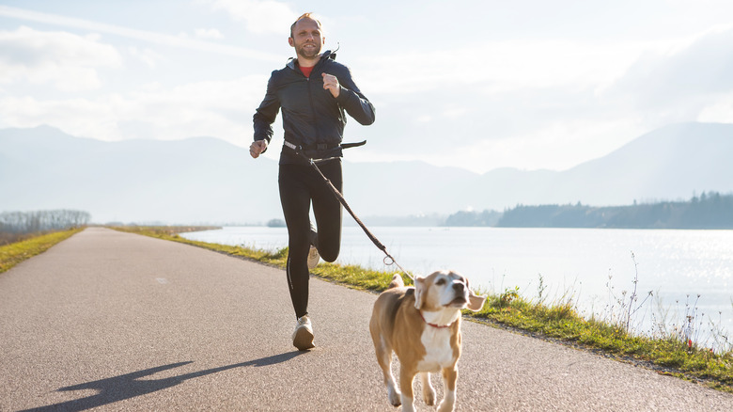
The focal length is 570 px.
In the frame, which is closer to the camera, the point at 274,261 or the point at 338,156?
the point at 338,156

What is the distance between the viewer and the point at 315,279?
1134 centimetres

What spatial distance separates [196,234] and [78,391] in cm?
7208

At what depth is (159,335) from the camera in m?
5.87

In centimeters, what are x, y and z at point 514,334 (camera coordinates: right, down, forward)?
(156, 135, 599)

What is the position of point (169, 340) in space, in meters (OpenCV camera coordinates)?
(-1.95, 1.33, 5.62)

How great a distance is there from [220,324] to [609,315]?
4.87 m

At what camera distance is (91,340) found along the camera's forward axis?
564 cm

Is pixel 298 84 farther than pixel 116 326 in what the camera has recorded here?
No

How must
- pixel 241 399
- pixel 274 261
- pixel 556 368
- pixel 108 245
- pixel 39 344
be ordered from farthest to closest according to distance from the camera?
pixel 108 245, pixel 274 261, pixel 39 344, pixel 556 368, pixel 241 399

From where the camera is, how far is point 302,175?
4.86m

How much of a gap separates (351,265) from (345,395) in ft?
33.3

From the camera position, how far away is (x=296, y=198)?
481 centimetres

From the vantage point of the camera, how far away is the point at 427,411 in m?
3.37

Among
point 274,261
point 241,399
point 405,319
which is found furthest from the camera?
point 274,261

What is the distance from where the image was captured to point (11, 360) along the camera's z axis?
15.6ft

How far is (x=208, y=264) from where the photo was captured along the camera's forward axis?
1531 cm

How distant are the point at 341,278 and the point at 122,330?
567 centimetres

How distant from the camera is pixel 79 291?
9.78 m

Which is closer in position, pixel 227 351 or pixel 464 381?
pixel 464 381

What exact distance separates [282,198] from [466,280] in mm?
2568

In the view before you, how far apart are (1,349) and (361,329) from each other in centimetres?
339

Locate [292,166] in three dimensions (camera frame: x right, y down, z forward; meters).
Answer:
(-0.64, -0.34, 4.89)
